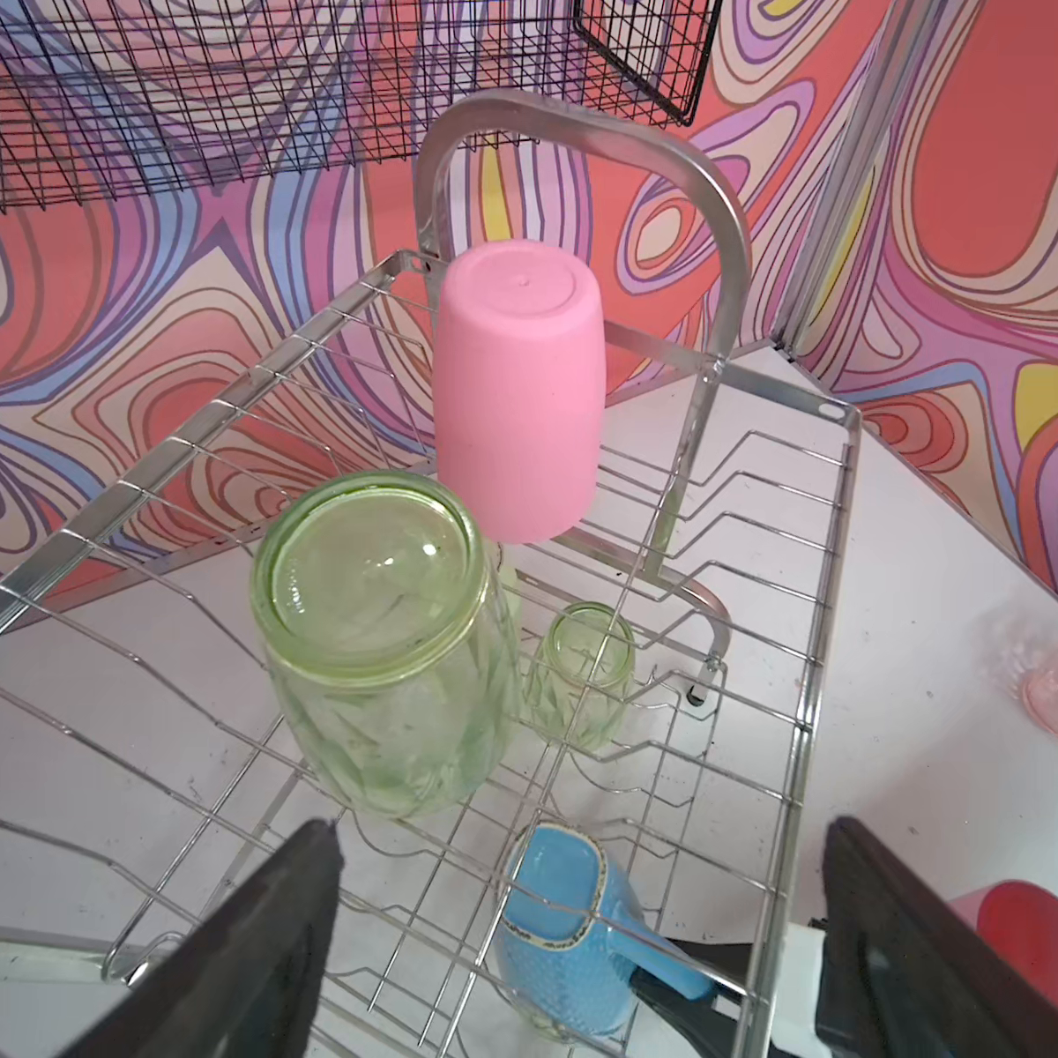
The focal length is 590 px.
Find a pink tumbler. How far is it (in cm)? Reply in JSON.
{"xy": [518, 332], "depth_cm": 20.6}
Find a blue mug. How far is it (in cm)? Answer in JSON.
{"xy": [566, 957], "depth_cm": 27.0}
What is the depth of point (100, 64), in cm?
35.7
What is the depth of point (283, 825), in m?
0.451
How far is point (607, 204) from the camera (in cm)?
61.0
